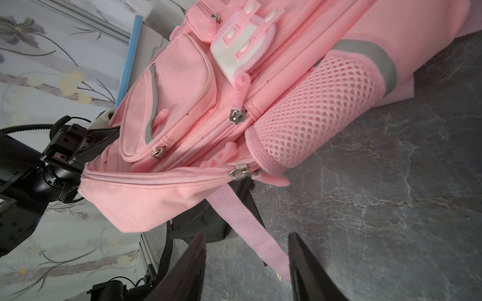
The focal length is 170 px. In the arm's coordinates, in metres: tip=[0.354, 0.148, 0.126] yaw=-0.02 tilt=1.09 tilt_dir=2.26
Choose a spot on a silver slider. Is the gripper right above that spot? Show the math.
Silver slider: pixel (238, 174)
Where the gripper would land: (337, 225)
Error right in the picture: about -0.014 m
Error up in the picture: about 0.038 m
Picture right, in the arm's axes = (cos(yaw), sin(yaw)) = (cos(-0.02), sin(-0.02)) = (1.000, -0.020)
Picture up, in the arm's axes = (-sin(yaw), cos(yaw)) = (0.020, 1.000)
Move = error right * picture right + error up * picture up = -0.014 * (1.000, -0.020) + 0.038 * (0.020, 1.000) = (-0.013, 0.038) m
Goal = tip + move = (0.354, 0.148) + (-0.013, 0.038) = (0.341, 0.186) m
Length of the move = sqrt((-0.013)^2 + 0.038^2) = 0.040 m
Lined up (within 0.02 m)? 0.040 >= 0.02, so no
